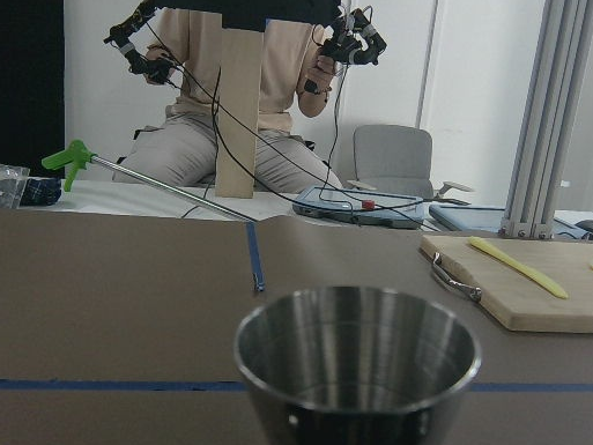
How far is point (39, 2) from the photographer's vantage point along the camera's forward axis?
2206 mm

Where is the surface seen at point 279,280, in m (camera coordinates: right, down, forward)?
(-0.017, 0.057, 0.531)

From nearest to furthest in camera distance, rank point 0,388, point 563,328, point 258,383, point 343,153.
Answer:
point 258,383, point 0,388, point 563,328, point 343,153

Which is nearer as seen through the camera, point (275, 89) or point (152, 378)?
point (152, 378)

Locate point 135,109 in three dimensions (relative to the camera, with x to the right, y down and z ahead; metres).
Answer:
(-0.725, -0.512, 2.439)

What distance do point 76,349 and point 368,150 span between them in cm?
224.3

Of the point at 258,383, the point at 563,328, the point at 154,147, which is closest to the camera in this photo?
the point at 258,383

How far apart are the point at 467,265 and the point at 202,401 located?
1.156 feet

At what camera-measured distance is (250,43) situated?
1.243 m

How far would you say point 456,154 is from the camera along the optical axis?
9.205ft

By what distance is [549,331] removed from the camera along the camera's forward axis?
1.520ft

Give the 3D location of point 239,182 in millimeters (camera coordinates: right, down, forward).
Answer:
(-138, -99, 1311)

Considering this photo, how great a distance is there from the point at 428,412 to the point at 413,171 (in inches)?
99.74

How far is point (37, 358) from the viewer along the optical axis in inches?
14.12

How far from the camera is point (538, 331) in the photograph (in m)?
0.462

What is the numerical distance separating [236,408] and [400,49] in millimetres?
2513

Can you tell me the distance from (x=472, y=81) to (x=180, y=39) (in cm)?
159.9

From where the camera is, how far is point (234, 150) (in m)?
1.295

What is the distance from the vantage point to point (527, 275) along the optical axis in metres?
0.552

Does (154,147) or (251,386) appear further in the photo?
(154,147)

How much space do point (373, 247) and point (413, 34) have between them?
2179 millimetres

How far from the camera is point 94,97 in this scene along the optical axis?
7.841 ft

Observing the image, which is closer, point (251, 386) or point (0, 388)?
point (251, 386)
